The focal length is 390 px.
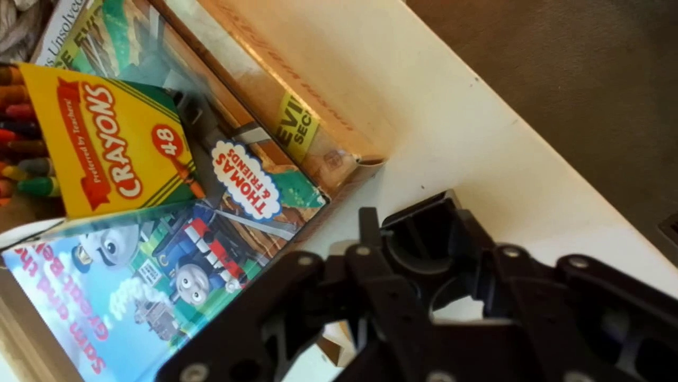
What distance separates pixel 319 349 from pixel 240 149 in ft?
0.55

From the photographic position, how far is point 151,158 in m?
0.21

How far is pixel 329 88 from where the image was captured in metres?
0.27

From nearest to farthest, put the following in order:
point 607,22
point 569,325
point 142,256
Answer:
point 569,325 → point 142,256 → point 607,22

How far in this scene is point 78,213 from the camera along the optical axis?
171 millimetres

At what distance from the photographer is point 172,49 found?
0.24 metres

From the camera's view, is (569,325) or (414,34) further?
(414,34)

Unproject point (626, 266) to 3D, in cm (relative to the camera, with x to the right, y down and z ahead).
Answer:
(16.2, 4.2, 22.1)

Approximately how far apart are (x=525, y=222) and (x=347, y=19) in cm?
17.4

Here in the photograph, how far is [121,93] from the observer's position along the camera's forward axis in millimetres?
211

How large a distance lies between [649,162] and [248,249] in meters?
1.26

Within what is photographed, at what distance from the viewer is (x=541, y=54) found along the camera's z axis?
3.773ft

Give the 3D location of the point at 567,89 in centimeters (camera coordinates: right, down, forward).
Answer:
(66.0, -30.0, 113.8)

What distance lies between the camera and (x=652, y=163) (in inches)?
42.95

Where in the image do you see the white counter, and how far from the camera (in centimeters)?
(508, 154), 23.6 centimeters

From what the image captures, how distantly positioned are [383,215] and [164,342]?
0.18 m

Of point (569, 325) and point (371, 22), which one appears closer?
point (569, 325)

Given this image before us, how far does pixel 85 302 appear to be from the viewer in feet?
0.97
